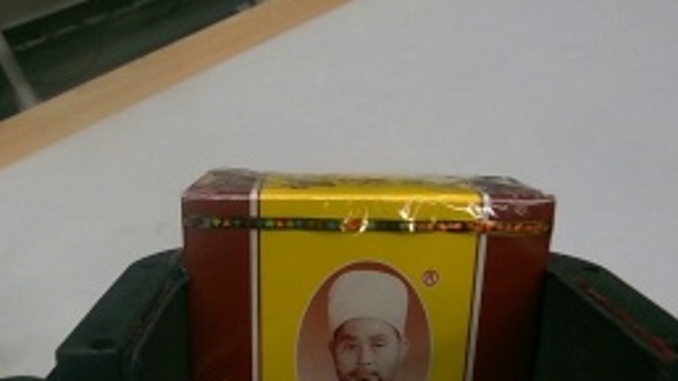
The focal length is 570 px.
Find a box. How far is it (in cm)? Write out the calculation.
Location: (363, 277)
Edges: (195, 371), (529, 371)
Size in pixels = 529 − 195 = 334 px
Actual size ≈ 5.3 cm
Depth = focal length × actual size / size in pixels = 570 × 5.3 / 334 = 9.0 cm
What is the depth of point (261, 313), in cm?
8.8
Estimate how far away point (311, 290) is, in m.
0.087
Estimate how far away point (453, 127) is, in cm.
34.1
